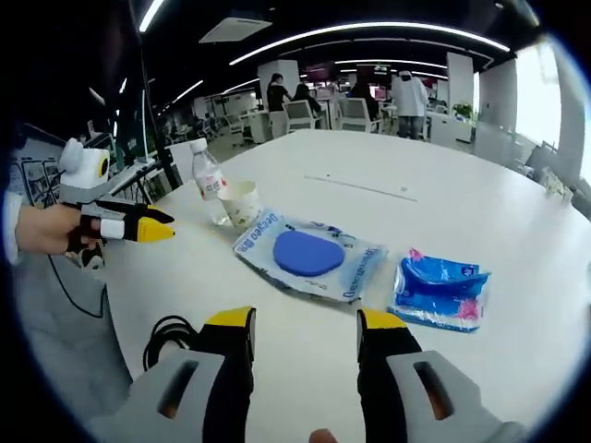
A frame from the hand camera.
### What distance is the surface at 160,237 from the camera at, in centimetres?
Approximately 18.5 cm

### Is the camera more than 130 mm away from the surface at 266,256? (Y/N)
Y

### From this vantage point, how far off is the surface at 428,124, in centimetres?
Approximately 218.5 cm

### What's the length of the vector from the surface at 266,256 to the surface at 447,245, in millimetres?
Approximately 296 mm

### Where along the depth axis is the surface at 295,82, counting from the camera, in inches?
Approximately 188.4 in

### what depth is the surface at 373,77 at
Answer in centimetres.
Approximately 239.2 cm

